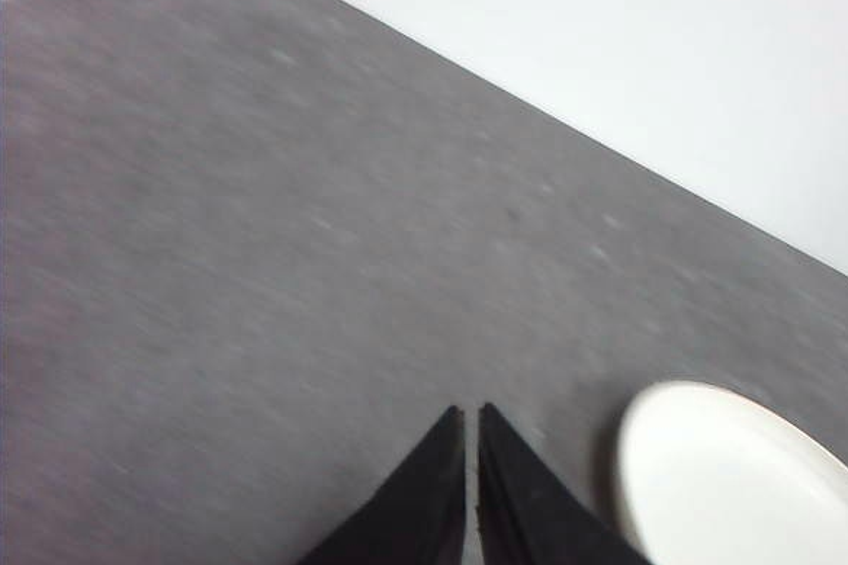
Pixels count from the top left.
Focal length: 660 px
What left-right shift would put the TCP in line with the white plate at [751, 513], in millimetres? Number only. Count left as positive.
=> -140
To point directly at the white plate at [751, 513], which way does the arm need to shift in the wrist camera view, upward or downward?
=> down
